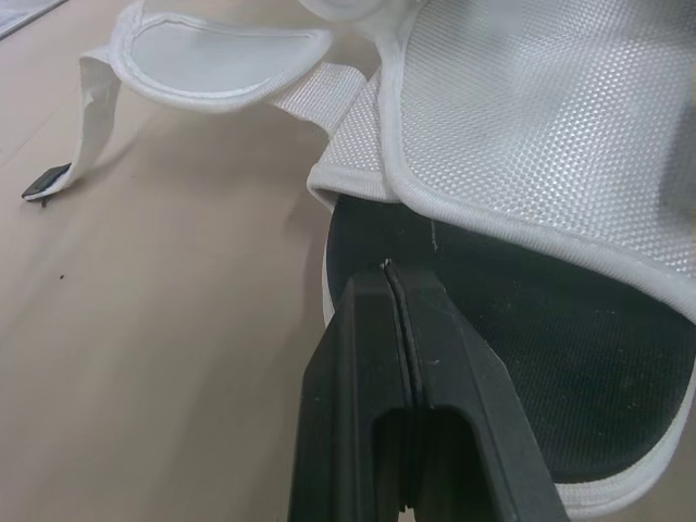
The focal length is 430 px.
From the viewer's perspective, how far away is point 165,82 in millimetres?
144

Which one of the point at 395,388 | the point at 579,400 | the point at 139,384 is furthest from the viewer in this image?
the point at 139,384

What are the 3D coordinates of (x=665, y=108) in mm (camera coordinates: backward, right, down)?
(-99, 74, -35)

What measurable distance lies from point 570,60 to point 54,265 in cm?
19.5

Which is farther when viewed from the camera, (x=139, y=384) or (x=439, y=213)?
(x=139, y=384)

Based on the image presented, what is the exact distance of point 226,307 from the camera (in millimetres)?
141

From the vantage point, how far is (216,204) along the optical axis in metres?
0.177

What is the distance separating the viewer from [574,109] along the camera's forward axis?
10.1cm

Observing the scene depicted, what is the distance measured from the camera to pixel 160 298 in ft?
0.492

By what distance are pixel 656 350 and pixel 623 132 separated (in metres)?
0.049

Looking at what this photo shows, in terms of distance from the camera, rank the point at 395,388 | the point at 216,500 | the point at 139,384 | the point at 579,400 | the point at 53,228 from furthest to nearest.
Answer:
the point at 53,228 > the point at 139,384 > the point at 216,500 > the point at 579,400 > the point at 395,388

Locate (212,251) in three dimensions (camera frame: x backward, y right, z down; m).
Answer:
(-0.159, -0.050, -0.003)

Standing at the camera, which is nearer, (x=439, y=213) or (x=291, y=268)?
(x=439, y=213)

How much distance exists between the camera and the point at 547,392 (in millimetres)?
85

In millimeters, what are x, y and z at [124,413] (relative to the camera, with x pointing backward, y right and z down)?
(-125, -65, 45)

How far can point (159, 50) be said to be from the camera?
0.151 meters

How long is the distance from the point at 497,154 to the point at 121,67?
0.127m

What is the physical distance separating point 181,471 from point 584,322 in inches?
4.09

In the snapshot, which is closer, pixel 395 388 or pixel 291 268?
pixel 395 388

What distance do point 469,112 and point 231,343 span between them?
9.4 cm

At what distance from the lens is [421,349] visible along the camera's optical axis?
63 millimetres

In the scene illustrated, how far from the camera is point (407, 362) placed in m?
0.061

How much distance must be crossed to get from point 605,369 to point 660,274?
21 mm
